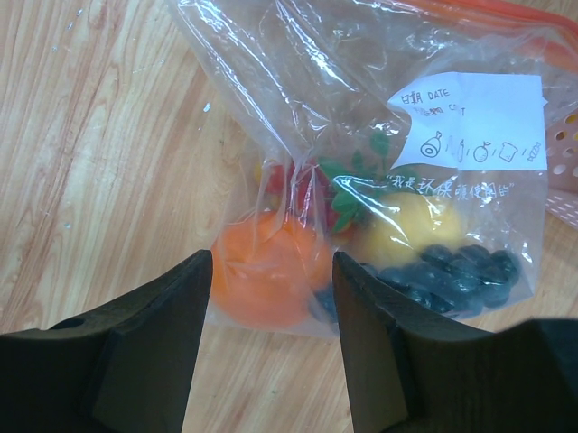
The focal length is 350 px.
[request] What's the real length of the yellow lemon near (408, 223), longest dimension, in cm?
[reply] 5.8 centimetres
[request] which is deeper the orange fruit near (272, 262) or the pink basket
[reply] The pink basket
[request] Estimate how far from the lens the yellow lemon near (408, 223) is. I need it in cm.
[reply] 18.6 centimetres
